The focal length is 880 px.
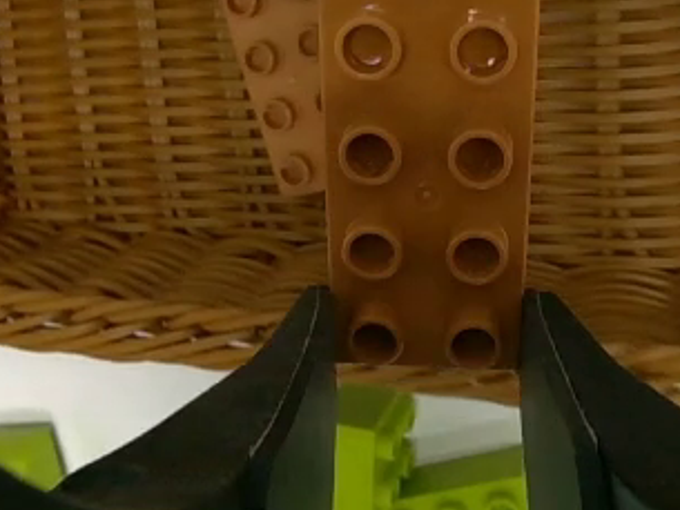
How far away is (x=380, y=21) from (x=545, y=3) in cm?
11.2

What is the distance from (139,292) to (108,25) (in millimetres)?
86

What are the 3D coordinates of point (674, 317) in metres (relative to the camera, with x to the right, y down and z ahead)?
(0.078, 0.015, 0.198)

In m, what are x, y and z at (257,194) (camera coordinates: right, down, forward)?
(-0.024, -0.018, 0.266)

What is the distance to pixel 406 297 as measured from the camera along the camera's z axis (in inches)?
5.54

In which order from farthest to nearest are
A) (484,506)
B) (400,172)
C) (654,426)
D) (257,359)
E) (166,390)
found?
(166,390), (484,506), (400,172), (257,359), (654,426)

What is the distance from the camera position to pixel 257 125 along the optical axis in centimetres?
26.0

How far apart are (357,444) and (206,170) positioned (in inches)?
3.65

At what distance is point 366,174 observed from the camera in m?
0.132

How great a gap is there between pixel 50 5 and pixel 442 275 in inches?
7.40

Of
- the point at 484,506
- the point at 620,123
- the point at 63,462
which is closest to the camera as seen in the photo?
the point at 620,123

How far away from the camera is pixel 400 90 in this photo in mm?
128

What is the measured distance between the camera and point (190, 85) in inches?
10.46

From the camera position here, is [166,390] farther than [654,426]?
Yes

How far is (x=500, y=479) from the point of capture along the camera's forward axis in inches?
10.08

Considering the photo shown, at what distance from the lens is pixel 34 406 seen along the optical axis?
33.1 centimetres

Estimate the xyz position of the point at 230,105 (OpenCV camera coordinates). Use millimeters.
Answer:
(-32, -44, 261)

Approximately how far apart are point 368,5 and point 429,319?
0.165 ft

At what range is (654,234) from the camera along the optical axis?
0.744 feet

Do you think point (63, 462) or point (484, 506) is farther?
point (63, 462)

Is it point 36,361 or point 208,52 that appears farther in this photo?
point 36,361

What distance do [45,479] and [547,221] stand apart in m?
0.202

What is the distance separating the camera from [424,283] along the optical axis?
13.9cm
